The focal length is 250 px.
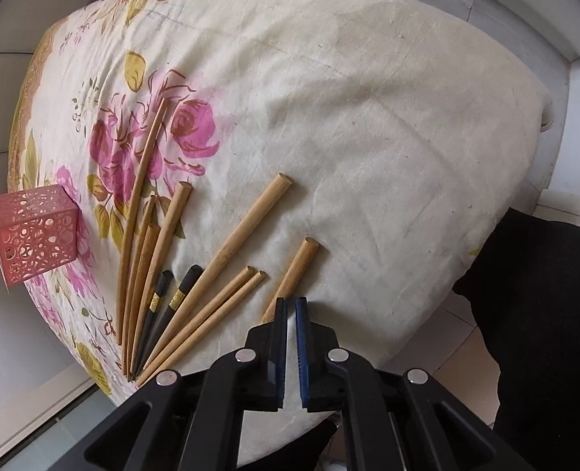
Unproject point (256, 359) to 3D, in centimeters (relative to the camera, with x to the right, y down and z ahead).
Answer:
(-1.1, 4.0, 7.4)

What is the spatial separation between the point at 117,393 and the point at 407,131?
0.46 meters

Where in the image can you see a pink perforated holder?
(35,235)

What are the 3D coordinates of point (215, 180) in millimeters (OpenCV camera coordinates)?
(-39, -29, 128)

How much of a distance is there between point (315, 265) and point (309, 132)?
6.2 centimetres

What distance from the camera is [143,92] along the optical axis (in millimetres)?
132

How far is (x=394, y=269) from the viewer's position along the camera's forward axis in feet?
0.35

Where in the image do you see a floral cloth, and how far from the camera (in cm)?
[377, 117], 9.5 cm

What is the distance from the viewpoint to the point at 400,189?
0.10 metres

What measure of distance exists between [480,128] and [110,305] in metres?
0.31

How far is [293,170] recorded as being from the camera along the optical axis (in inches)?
4.47

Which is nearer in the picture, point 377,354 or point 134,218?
point 377,354

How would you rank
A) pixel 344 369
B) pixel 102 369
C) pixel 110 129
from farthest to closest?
pixel 102 369, pixel 110 129, pixel 344 369

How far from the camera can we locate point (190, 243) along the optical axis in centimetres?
14.3

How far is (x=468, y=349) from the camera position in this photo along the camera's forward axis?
406 mm

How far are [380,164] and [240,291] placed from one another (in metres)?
0.10

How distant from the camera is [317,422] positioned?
149 millimetres

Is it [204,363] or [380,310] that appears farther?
[204,363]

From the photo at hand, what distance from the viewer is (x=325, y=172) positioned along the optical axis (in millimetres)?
109
